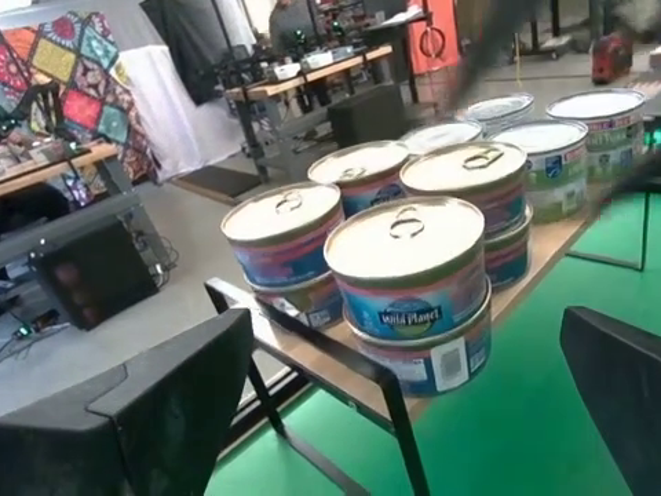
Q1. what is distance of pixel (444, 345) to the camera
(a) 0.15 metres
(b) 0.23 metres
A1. (b)

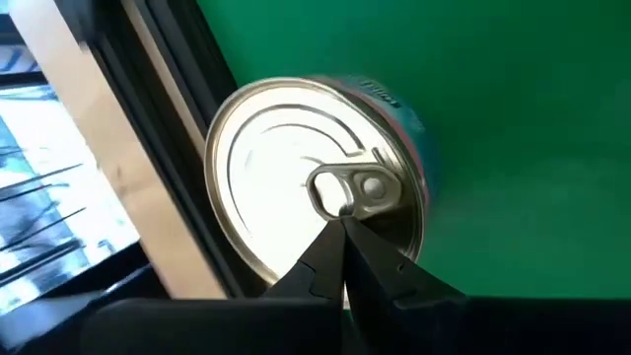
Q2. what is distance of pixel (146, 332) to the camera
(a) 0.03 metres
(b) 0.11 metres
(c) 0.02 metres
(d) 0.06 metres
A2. (a)

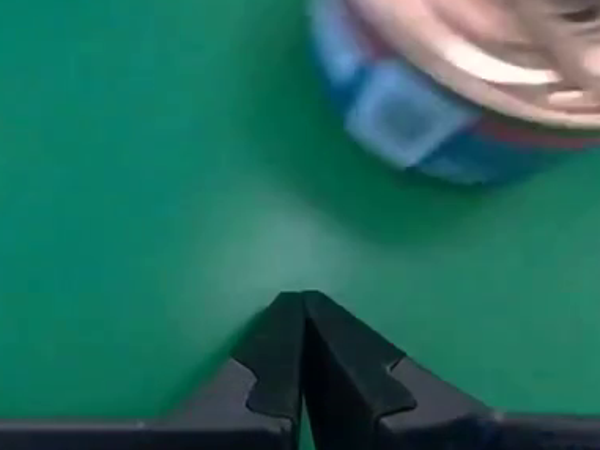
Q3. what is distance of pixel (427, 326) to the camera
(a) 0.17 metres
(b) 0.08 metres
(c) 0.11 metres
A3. (c)

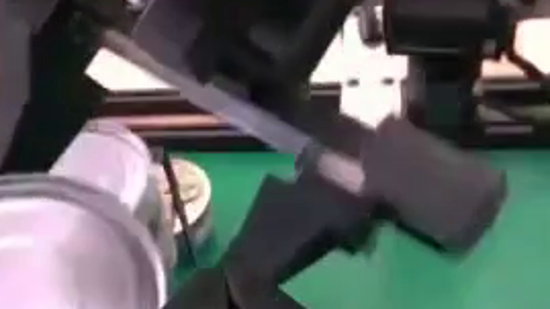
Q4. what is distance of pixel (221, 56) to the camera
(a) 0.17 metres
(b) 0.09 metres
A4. (a)

